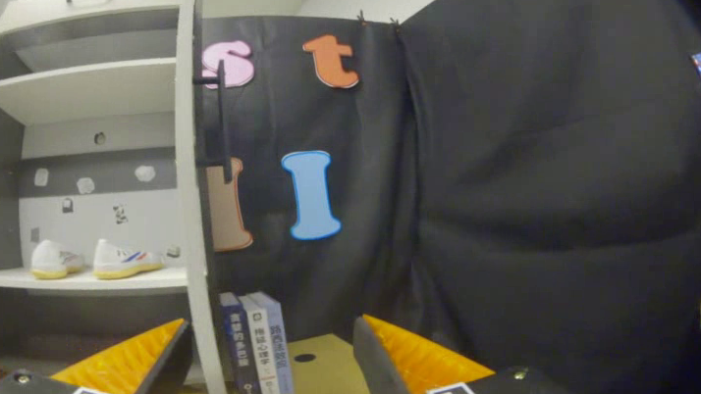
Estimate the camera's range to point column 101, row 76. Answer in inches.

17.3 inches.

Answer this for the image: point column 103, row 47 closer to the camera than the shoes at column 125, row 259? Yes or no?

No.

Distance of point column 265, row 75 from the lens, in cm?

101.9 centimetres.

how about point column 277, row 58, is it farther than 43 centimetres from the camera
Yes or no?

Yes.

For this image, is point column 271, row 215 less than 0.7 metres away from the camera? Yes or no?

No.

